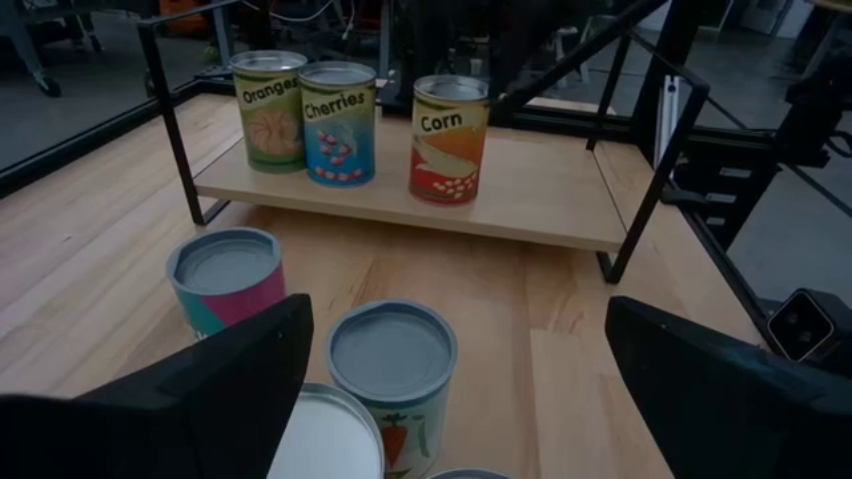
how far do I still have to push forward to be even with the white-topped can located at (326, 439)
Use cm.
2.6cm
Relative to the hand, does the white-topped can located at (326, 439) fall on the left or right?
Left
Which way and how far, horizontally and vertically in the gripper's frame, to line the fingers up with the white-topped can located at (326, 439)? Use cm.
Left: 4.7cm and down: 6.5cm
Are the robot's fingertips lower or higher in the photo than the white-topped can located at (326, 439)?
Higher
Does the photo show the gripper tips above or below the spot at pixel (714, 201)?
Below
